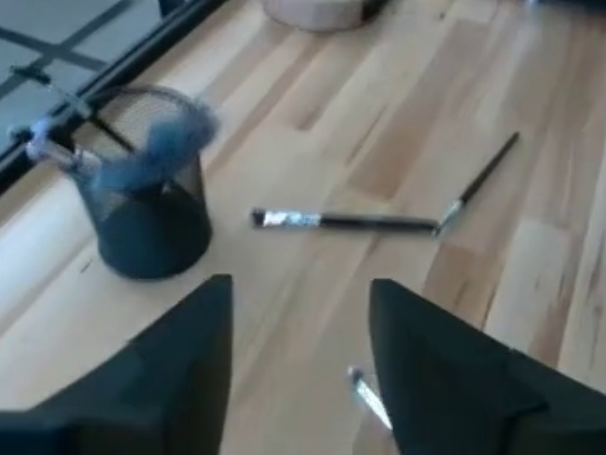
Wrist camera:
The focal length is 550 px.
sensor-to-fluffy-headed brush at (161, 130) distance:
28.5 cm
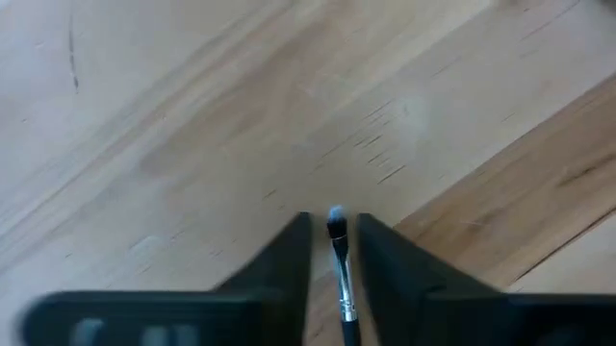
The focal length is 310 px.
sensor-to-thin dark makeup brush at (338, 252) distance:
9.6 cm
